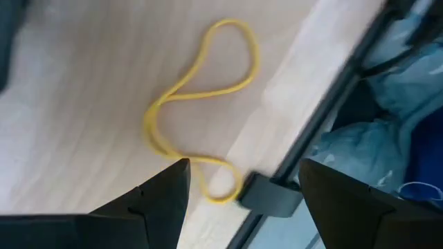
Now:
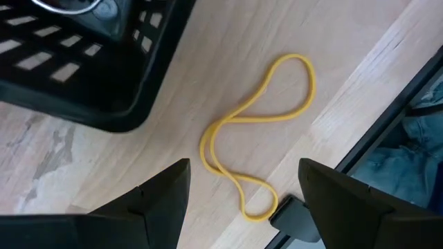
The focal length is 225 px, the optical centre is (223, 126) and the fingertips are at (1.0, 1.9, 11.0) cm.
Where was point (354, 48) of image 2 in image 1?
[293, 11]
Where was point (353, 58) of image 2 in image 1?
[293, 20]
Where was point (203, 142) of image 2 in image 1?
[145, 125]
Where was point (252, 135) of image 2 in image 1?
[200, 111]
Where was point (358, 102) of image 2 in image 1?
[308, 67]
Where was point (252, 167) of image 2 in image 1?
[207, 146]
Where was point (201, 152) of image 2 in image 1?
[145, 136]
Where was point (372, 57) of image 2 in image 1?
[313, 21]
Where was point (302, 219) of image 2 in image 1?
[271, 195]
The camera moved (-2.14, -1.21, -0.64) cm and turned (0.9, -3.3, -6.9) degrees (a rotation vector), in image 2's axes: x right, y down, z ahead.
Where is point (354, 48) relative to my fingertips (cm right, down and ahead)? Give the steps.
Same point in image 1: (293, 11)
Lens distortion: small
Corrected for the turn = (293, 11) rotated by (-0.9, 3.3, 6.9) degrees = (320, 23)
Parallax in x = 320 - 354 = -34 px
Pixels from centre = 320 - 223 = 97 px
Depth = (focal length × move right - pixels from centre × move ahead) / parallax = (225 × (-2.14) - 97 × (-0.64)) / (-34) = (-481.5 - (-62.08)) / (-34) = -419.42 / (-34) = 12.3 cm
Right of the camera = (x - centre x) × depth / focal length = (354 - 223) × 12.3 / 225 = 7.2 cm
Down from the camera = (y - centre y) × depth / focal length = (48 - 126) × 12.3 / 225 = -4.3 cm
Offset = (right, down, depth) - fingertips = (7.2, -4.3, 12.3) - (1.0, 1.9, 11.0) = (6.2, -6.2, 1.3) cm
Is that point where the fingertips would close? no
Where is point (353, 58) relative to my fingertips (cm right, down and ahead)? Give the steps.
Same point in image 1: (293, 20)
Lens distortion: small
Corrected for the turn = (293, 20) rotated by (-0.9, 3.3, 6.9) degrees = (319, 32)
Parallax in x = 319 - 353 = -34 px
Pixels from centre = 319 - 223 = 96 px
Depth = (focal length × move right - pixels from centre × move ahead) / parallax = (225 × (-2.14) - 96 × (-0.64)) / (-34) = (-481.5 - (-61.44)) / (-34) = -420.06 / (-34) = 12.4 cm
Right of the camera = (x - centre x) × depth / focal length = (353 - 223) × 12.4 / 225 = 7.2 cm
Down from the camera = (y - centre y) × depth / focal length = (58 - 126) × 12.4 / 225 = -3.7 cm
Offset = (right, down, depth) - fingertips = (7.2, -3.7, 12.4) - (1.0, 1.9, 11.0) = (6.2, -5.6, 1.4) cm
Is that point where the fingertips would close? no
